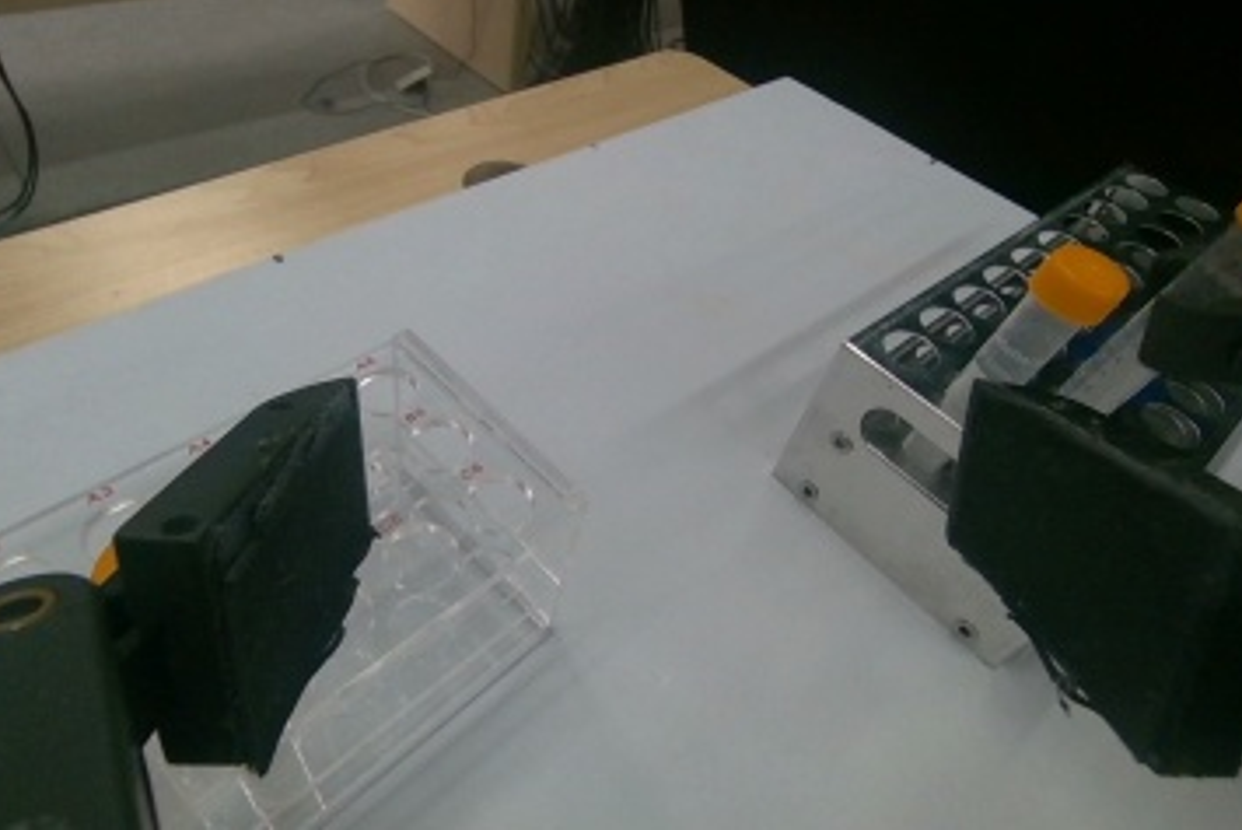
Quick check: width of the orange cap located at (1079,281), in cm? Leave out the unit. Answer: 2.1
